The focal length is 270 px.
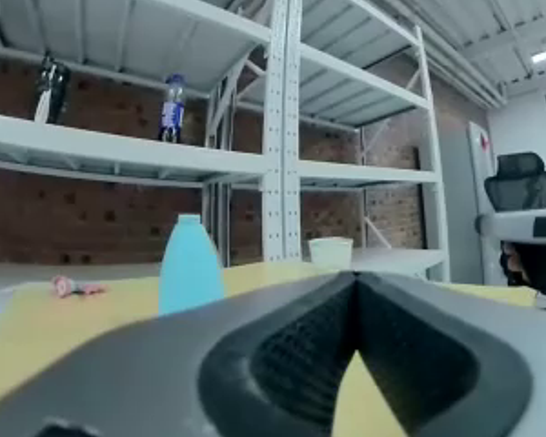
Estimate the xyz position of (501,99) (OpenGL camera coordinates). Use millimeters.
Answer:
(3565, 1747, -3036)

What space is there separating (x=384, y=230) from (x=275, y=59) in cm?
163.3

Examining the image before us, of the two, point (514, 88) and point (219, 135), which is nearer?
point (219, 135)

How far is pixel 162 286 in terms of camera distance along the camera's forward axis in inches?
13.51

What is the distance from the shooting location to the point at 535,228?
6.74 inches

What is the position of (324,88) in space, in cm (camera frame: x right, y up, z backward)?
(21.6, 59.0, -114.5)

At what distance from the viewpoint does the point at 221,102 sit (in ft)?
3.744

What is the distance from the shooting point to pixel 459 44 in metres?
2.397

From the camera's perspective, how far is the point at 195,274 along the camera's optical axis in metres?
0.331

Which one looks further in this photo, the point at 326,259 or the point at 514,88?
the point at 514,88

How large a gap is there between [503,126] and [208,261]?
5317 millimetres

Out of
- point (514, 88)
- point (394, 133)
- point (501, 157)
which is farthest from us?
point (514, 88)

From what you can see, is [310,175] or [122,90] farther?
[122,90]

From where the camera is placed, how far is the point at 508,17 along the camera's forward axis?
168.5 cm

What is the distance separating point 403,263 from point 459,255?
3.918 feet

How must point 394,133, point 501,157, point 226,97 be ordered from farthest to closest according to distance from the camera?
point 394,133, point 501,157, point 226,97

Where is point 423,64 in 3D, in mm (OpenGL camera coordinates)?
(844, 878, -1246)

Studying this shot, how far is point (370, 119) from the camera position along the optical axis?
155.1cm

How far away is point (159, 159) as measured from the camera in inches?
24.97

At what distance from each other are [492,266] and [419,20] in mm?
2243

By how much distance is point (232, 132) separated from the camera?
1.320m

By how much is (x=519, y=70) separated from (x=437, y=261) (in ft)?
13.451

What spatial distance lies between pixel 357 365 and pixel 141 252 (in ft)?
3.817
